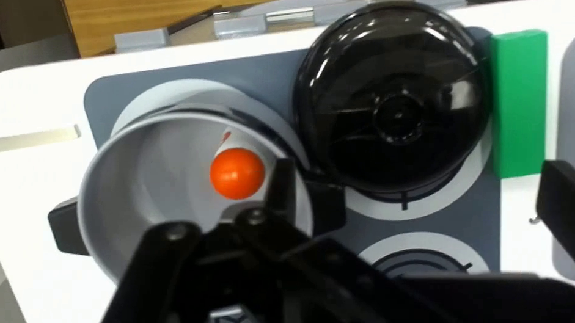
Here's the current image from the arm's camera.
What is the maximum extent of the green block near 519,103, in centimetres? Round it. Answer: Approximately 9 centimetres.
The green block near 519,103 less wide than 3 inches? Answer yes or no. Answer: Yes
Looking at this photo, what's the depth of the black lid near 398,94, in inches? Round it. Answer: Around 10 inches.
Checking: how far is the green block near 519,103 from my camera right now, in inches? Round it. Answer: The camera is 11 inches from the green block near 519,103.
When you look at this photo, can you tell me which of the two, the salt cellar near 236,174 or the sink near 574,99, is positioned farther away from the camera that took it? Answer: My answer is the sink.
